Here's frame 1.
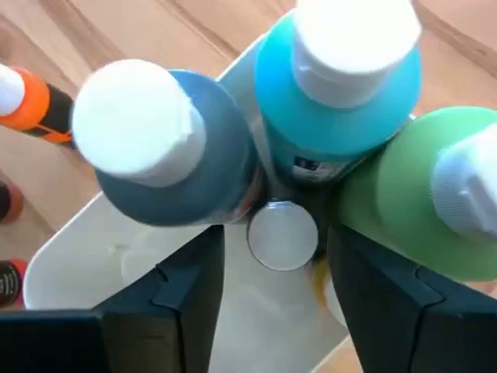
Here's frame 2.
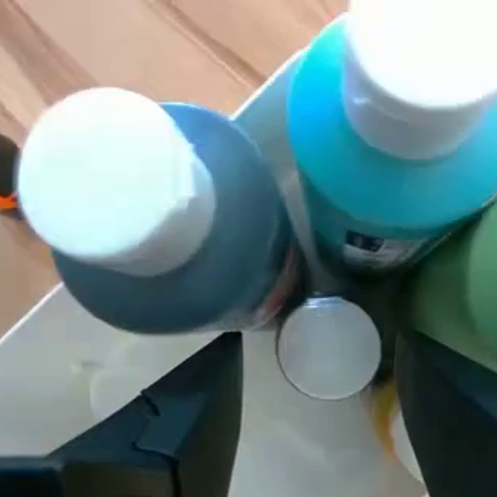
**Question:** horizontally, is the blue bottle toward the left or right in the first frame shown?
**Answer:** right

